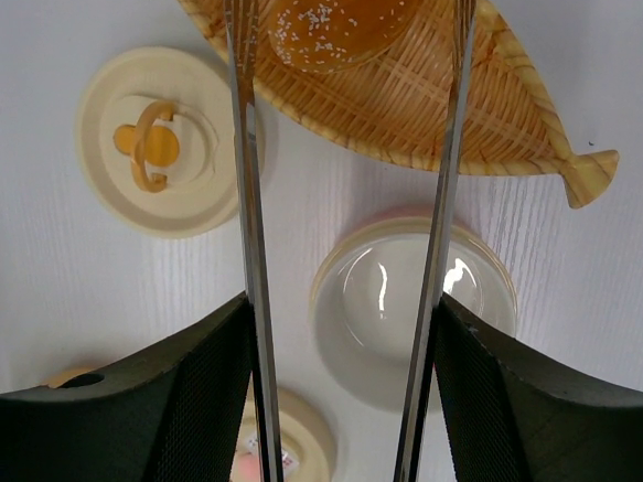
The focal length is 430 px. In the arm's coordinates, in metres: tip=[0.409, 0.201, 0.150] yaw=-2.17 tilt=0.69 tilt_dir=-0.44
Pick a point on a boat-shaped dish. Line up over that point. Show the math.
Boat-shaped dish: at (501, 115)
Going straight down, the gripper lands at: (362, 244)
Gap right in the picture ≈ 0.071 m
Gap up in the picture ≈ 0.068 m
Picture right, in the arm's axes = (cos(yaw), sin(yaw)) = (cos(-2.17), sin(-2.17)) = (-0.564, -0.826)
Picture up, in the arm's axes = (-sin(yaw), cos(yaw)) = (0.826, -0.564)
Move = gap right × picture right + gap up × picture up = 0.071 × (-0.564, -0.826) + 0.068 × (0.826, -0.564) = (0.016, -0.097) m
New position = tip + move = (0.409, 0.201) + (0.016, -0.097) = (0.425, 0.104) m
Distance to move = √(0.016² + (-0.097)²) = 0.098 m
Lined up before moving (within 0.02 m)? 0.098 ≥ 0.02, so no
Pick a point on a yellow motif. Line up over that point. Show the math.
Yellow motif: at (154, 142)
Going straight down, the gripper lands at: (362, 244)
Gap right in the picture ≈ -0.128 m
Gap up in the picture ≈ 0.051 m
Picture right, in the arm's axes = (cos(yaw), sin(yaw)) = (cos(-2.17), sin(-2.17)) = (-0.564, -0.826)
Picture up, in the arm's axes = (-sin(yaw), cos(yaw)) = (0.826, -0.564)
Move = gap right × picture right + gap up × picture up = -0.128 × (-0.564, -0.826) + 0.051 × (0.826, -0.564) = (0.114, 0.077) m
New position = tip + move = (0.409, 0.201) + (0.114, 0.077) = (0.523, 0.278) m
Distance to move = √(0.114² + 0.077²) = 0.138 m
Lined up before moving (within 0.02 m)? 0.138 ≥ 0.02, so no
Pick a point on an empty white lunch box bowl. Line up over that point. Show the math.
Empty white lunch box bowl: at (386, 291)
Going straight down, the gripper lands at: (362, 244)
Gap right in the picture ≈ 0.012 m
Gap up in the picture ≈ -0.040 m
Picture right, in the arm's axes = (cos(yaw), sin(yaw)) = (cos(-2.17), sin(-2.17)) = (-0.564, -0.826)
Picture up, in the arm's axes = (-sin(yaw), cos(yaw)) = (0.826, -0.564)
Move = gap right × picture right + gap up × picture up = 0.012 × (-0.564, -0.826) + (-0.040) × (0.826, -0.564) = (-0.040, 0.013) m
New position = tip + move = (0.409, 0.201) + (-0.040, 0.013) = (0.369, 0.214) m
Distance to move = √((-0.040)² + 0.013²) = 0.042 m
Lined up before moving (within 0.02 m)? 0.042 ≥ 0.02, so no
